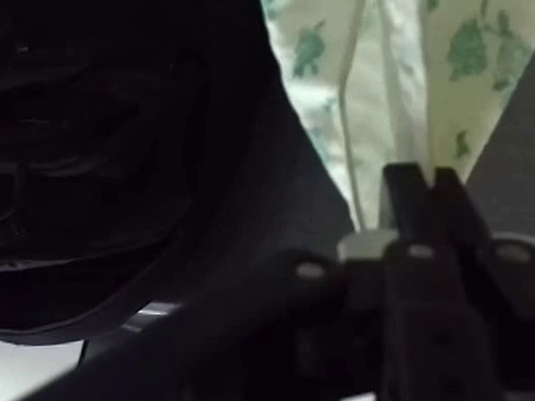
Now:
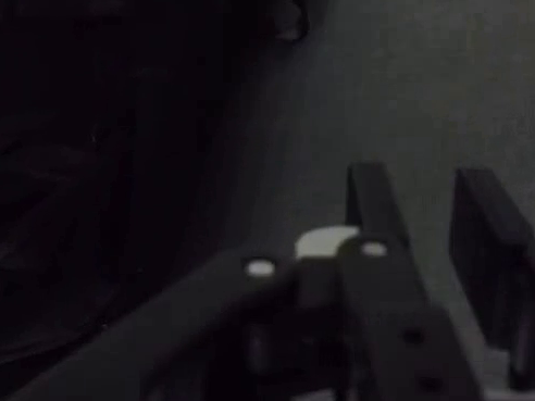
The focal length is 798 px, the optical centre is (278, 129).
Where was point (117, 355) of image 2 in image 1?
on the gripper
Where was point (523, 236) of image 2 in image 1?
on the gripper
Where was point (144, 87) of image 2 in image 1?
[215, 25]
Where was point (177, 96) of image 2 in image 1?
[243, 35]
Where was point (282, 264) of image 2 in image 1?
on the gripper
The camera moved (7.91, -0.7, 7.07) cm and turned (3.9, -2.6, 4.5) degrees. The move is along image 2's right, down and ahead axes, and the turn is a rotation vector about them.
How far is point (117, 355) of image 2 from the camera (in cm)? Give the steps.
In image 1: it moves with the camera, so can't triangulate
Estimated depth ≈ 10.0 cm
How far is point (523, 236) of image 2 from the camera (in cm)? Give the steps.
In image 1: it moves with the camera, so can't triangulate
Estimated depth ≈ 13.7 cm
